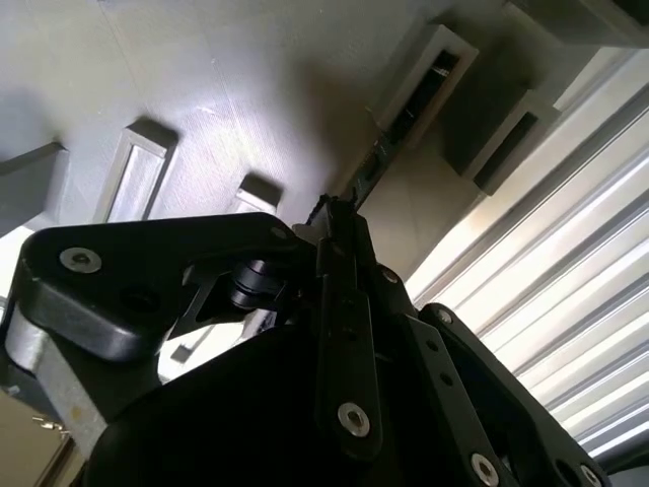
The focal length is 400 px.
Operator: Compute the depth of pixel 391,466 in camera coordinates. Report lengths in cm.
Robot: 6.4 centimetres
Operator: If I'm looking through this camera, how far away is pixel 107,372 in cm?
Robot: 6.6 centimetres
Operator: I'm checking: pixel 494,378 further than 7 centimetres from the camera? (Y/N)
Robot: Y
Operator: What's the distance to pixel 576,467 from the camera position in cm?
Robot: 7.3 centimetres
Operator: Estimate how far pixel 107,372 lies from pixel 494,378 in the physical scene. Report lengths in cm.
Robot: 7.9 centimetres
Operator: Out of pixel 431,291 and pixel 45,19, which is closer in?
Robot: pixel 45,19
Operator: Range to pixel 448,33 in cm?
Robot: 12.1 centimetres
